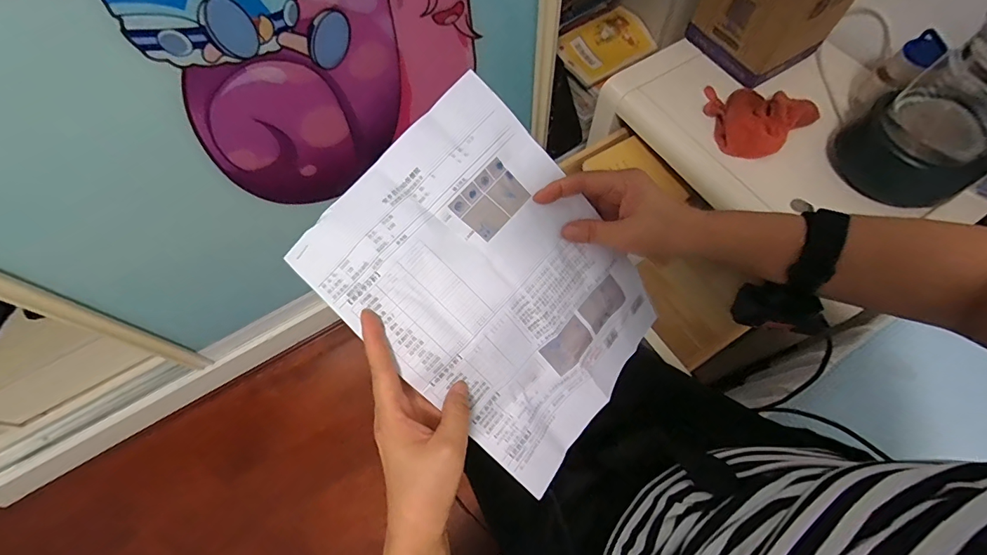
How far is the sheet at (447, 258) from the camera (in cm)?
36.3
